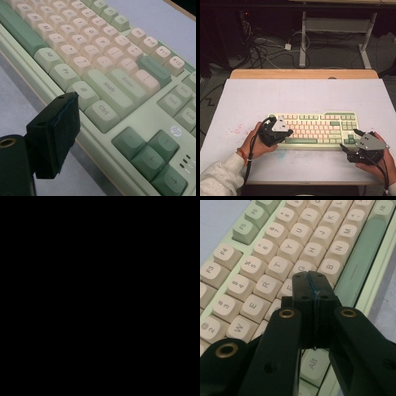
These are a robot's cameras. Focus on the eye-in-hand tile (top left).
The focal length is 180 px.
> How wide does the hand have to open to take the Ctrl key at 102,110 in millimeters?
~22 mm
> What distance is there between the Ctrl key at 102,110 and the arrow keys at 150,157 in millimeters?
~47 mm
> Distance of the arrow keys at 150,157 from the lens in millimeters?
~119 mm
> Range to the Ctrl key at 102,110 in millimeters?
~132 mm
